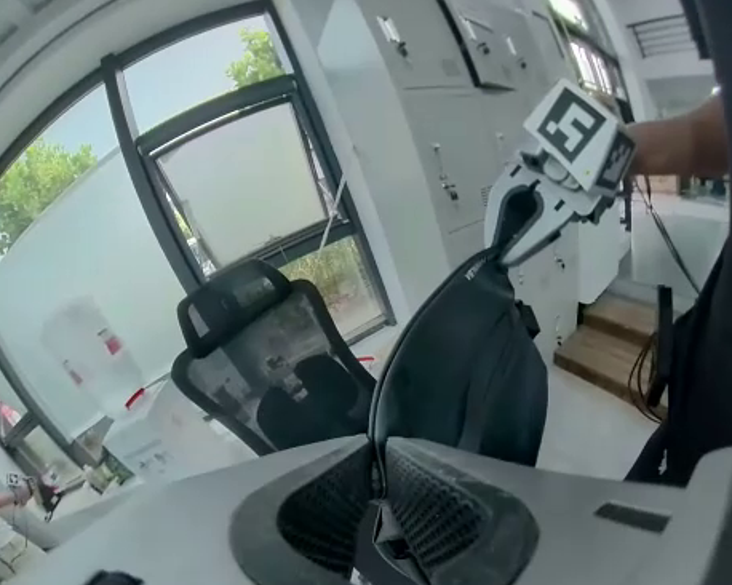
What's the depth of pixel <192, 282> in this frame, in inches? 40.2
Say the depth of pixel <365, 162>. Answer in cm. 94.0
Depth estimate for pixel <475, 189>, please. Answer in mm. 713
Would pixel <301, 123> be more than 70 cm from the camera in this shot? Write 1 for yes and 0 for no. 1
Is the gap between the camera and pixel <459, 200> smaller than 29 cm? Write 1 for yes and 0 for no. 0
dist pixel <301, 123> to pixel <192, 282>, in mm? 978
